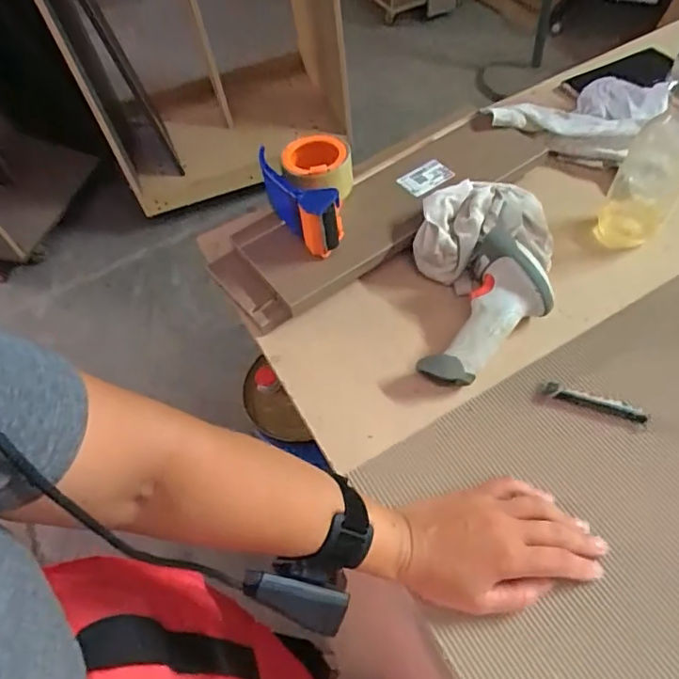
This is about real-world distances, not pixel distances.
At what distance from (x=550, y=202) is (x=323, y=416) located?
37.8 cm

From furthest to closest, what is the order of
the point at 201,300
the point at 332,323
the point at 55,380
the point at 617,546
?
the point at 201,300
the point at 332,323
the point at 617,546
the point at 55,380

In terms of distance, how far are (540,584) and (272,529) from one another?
0.661 feet

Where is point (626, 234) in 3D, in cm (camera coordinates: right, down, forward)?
(31.8, -11.6, 59.0)

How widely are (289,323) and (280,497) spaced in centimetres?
24.9

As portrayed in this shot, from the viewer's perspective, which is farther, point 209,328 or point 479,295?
point 209,328

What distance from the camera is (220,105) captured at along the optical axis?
1.751 m

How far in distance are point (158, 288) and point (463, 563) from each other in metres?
1.448

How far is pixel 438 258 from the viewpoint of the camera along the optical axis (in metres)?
0.564

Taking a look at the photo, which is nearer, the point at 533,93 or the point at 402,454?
the point at 402,454

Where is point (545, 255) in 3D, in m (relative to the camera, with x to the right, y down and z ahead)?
(0.221, -0.090, 0.570)

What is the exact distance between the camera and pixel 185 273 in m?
1.588

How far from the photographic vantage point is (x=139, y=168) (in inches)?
64.30

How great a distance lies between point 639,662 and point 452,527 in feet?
0.510

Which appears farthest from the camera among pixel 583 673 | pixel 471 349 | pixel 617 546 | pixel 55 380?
pixel 471 349

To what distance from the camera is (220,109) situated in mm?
1761

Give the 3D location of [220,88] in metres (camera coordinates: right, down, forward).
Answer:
(-0.381, -0.803, 1.707)

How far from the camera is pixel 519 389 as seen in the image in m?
0.495

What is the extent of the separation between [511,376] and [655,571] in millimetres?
190

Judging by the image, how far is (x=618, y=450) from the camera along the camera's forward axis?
17.97 inches

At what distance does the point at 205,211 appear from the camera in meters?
1.775

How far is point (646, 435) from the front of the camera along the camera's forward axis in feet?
1.505

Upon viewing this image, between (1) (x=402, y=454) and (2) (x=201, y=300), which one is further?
(2) (x=201, y=300)
